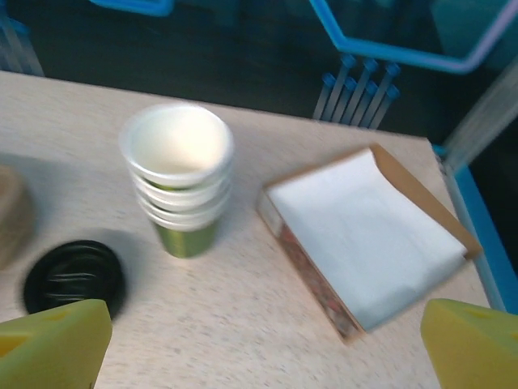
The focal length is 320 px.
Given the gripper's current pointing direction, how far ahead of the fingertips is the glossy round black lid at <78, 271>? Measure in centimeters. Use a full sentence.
Ignoring sideways offset, the glossy round black lid at <78, 271> is ahead of the fingertips along the approach axis by 18.9 centimetres.
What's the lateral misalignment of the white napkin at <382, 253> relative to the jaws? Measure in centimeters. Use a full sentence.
To be in line with the white napkin at <382, 253>, the fingertips should slide 15.7 centimetres right.
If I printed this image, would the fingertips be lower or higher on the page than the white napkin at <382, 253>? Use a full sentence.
In the image, the fingertips appear lower than the white napkin at <382, 253>.
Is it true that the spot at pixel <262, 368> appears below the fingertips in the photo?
Yes.
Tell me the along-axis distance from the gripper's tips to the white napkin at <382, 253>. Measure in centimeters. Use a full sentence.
Along the tool axis, the white napkin at <382, 253> sits beyond the tool tip by 27.0 centimetres.
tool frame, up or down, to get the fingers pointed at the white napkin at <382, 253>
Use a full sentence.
In the gripper's own frame, pointing straight at the white napkin at <382, 253> requires the gripper to move down.
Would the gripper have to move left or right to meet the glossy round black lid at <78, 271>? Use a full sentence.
The side of the gripper that the glossy round black lid at <78, 271> is on is the left.
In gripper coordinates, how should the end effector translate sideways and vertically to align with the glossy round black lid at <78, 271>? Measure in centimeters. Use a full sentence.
To center the glossy round black lid at <78, 271> on the tool axis, the gripper moves 19.1 centimetres left and 14.0 centimetres down.
